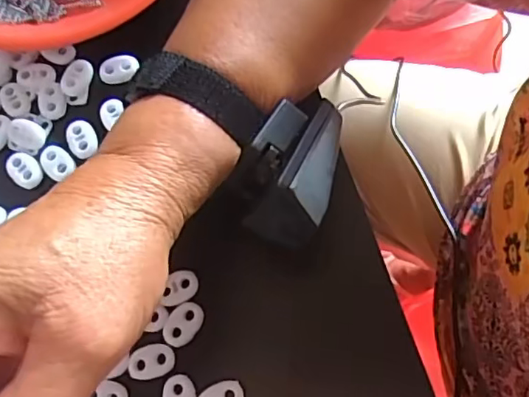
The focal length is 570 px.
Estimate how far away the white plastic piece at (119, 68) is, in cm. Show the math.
Edge pixels: (99, 68), (139, 68)
True size ~ 2.3 cm
Size in the image = 139 - 99 = 40 px
Distance from the camera = focal length * true size / size in the image = 570 * 2.3 / 40 = 32.8 cm
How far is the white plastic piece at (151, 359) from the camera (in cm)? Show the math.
Edge pixels: (129, 361), (175, 361)
True size ~ 2.2 cm
Size in the image = 175 - 129 = 46 px
Distance from the camera = focal length * true size / size in the image = 570 * 2.2 / 46 = 27.3 cm
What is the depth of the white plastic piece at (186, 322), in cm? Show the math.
Edge pixels: (195, 303), (169, 345)
True size ~ 2.4 cm
Size in the image = sqrt((195 - 169)**2 + (345 - 303)**2) = 49 px
Distance from the camera = focal length * true size / size in the image = 570 * 2.4 / 49 = 27.9 cm
